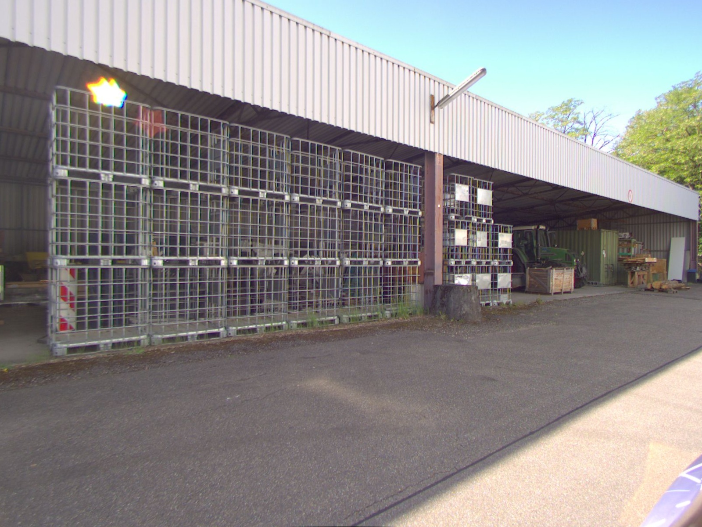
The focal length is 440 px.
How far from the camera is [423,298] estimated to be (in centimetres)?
1115

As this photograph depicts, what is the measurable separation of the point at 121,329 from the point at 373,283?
518cm

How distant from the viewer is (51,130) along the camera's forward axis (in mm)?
6294

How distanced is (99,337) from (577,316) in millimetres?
10240

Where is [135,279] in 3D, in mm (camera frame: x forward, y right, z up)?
(6995, -3484, -243)

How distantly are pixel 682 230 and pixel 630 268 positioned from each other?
1047 centimetres

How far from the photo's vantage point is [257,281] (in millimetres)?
8562

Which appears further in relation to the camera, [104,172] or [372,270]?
[372,270]

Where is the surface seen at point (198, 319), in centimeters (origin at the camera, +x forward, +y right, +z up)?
(822, -290, -101)

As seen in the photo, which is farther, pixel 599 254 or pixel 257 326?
pixel 599 254

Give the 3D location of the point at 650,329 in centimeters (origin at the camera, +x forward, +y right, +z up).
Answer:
(899, 611, -129)

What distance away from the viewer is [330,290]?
9.04m

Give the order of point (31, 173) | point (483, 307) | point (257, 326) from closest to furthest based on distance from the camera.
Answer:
point (257, 326) → point (483, 307) → point (31, 173)

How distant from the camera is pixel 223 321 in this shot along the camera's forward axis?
313 inches

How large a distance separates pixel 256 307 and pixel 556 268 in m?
12.6

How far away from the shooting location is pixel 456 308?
9921 mm

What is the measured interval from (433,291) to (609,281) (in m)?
17.1

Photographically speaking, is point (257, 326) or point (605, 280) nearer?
point (257, 326)

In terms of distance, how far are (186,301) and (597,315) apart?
31.7ft

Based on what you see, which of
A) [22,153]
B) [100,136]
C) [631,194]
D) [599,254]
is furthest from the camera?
[599,254]

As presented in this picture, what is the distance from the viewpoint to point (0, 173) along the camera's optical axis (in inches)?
632

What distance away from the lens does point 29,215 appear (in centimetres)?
1694

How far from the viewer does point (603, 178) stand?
57.3ft
